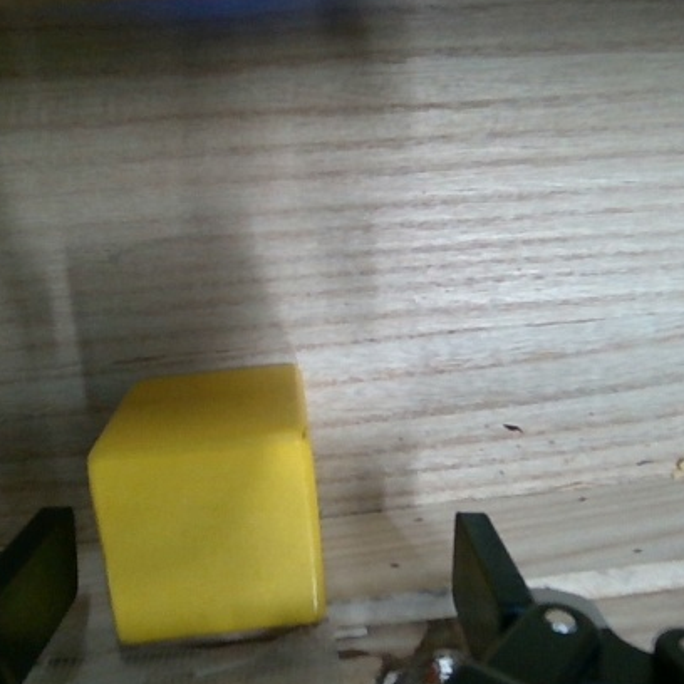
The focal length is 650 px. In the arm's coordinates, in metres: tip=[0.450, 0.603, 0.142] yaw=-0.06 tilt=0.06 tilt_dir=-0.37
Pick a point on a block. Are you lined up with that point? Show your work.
Block: at (215, 500)
Spot straight below the gripper: (271, 528)
Error right in the picture ≈ -0.012 m
Error up in the picture ≈ 0.016 m
Picture right, in the arm's axes = (cos(yaw), sin(yaw)) = (cos(-0.06), sin(-0.06)) = (0.998, -0.060)
Picture up, in the arm's axes = (-sin(yaw), cos(yaw)) = (0.060, 0.998)
Move = error right · picture right + error up · picture up = -0.012 · (0.998, -0.060) + 0.016 · (0.060, 0.998) = (-0.011, 0.017) m
New position = tip + move = (0.450, 0.603) + (-0.011, 0.017) = (0.439, 0.620) m
Length of the move = √((-0.011)² + 0.017²) = 0.02025 m
Lined up (within 0.02 m)? 0.02025 ≥ 0.02, so no
